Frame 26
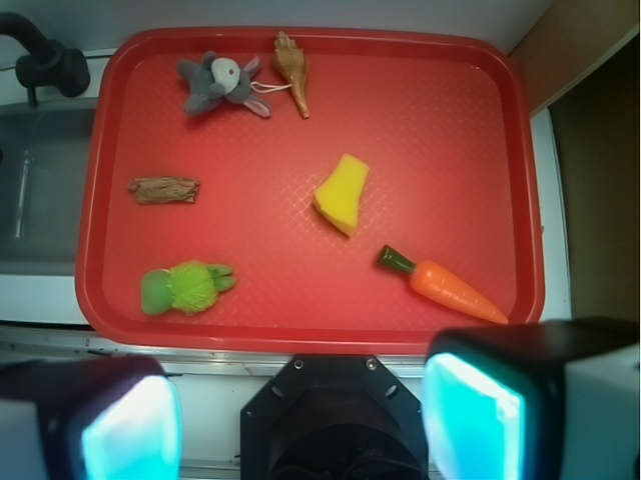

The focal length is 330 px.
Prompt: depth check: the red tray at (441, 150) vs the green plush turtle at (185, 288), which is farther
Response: red tray

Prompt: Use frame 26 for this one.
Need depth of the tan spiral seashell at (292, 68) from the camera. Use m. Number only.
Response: 0.301

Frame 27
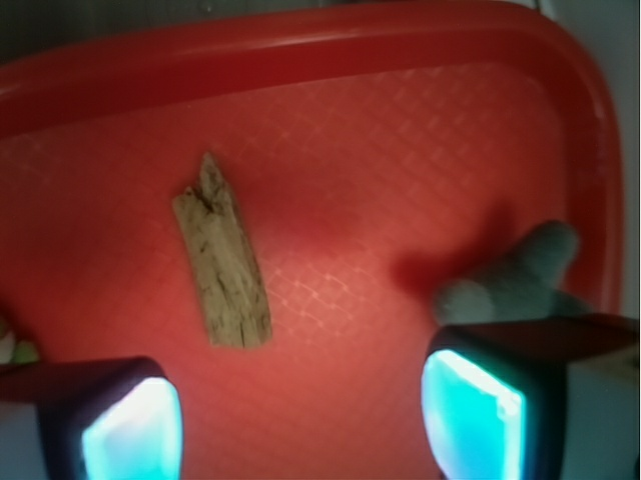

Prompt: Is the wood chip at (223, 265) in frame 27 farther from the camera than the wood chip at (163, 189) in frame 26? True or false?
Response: false

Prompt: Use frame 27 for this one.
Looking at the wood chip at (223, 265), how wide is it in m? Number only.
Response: 0.020

